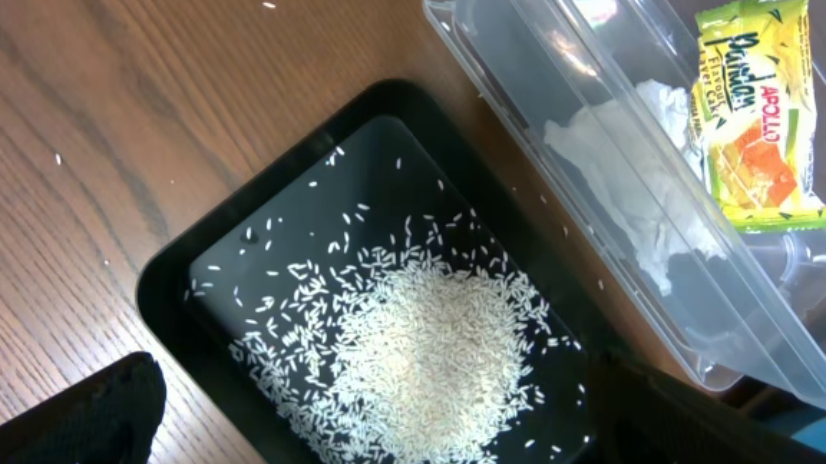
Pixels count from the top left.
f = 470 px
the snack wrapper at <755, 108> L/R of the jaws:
right
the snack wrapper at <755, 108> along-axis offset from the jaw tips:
186 mm
